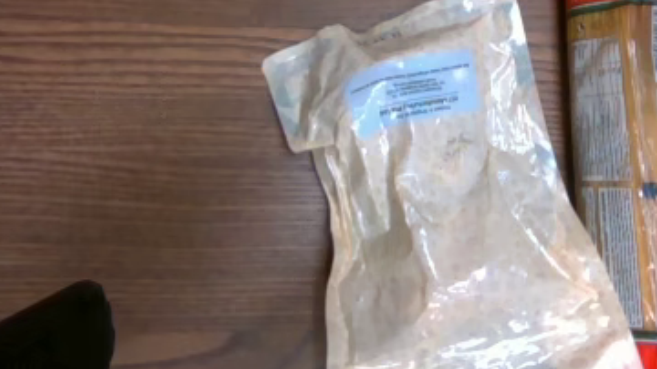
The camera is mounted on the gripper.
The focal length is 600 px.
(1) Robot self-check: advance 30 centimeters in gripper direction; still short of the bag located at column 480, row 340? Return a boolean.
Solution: false
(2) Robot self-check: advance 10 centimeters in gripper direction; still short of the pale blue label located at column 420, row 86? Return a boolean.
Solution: true
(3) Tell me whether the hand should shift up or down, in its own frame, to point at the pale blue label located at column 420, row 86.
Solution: down
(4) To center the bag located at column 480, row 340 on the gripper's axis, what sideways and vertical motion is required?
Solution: 1.4 inches right, then 6.6 inches down
